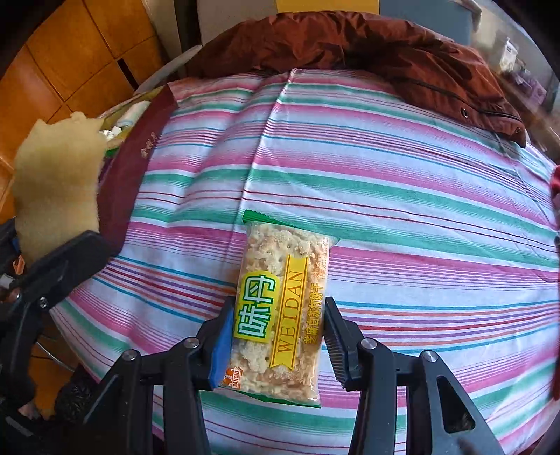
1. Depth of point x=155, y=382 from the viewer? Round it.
6 cm
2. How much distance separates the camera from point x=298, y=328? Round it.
10 cm
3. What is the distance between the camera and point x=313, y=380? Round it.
9 cm
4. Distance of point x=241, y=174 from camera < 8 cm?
no
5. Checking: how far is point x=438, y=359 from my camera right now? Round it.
6 cm
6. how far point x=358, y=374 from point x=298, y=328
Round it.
4 cm
